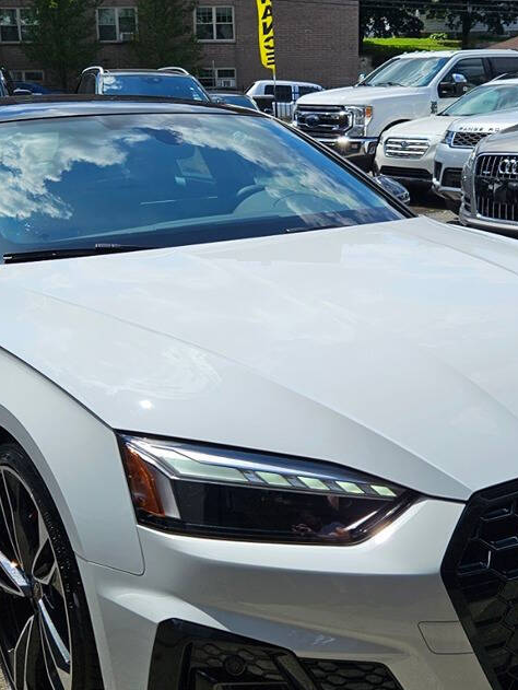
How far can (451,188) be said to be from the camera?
9.69 metres

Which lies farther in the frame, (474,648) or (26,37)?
(26,37)

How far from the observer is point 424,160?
35.9ft

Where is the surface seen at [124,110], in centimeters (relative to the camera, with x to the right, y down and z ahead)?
(-50, -87, 348)

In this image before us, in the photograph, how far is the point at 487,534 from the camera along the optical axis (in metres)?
1.72

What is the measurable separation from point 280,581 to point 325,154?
7.69 ft

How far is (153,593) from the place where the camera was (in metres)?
1.80

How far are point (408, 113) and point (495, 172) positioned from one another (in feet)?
20.7

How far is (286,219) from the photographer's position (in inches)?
123

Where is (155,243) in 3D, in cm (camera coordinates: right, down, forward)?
(-31, -31, 282)

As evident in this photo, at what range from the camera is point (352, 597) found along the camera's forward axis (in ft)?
5.55

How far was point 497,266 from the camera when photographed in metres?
2.76

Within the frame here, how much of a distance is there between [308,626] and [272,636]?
7cm

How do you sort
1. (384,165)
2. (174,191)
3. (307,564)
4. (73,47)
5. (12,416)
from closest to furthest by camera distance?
(307,564), (12,416), (174,191), (384,165), (73,47)

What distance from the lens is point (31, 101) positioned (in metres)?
3.55

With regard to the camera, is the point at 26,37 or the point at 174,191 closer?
the point at 174,191

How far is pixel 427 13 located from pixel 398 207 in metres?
60.0

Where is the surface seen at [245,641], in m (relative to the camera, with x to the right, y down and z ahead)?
(-0.02, 0.54, 1.75)

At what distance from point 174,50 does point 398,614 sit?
38818mm

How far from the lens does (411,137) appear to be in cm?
1118

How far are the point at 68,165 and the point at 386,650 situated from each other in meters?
1.96

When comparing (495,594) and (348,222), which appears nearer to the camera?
(495,594)

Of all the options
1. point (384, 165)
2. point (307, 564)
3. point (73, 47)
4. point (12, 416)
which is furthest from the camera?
point (73, 47)
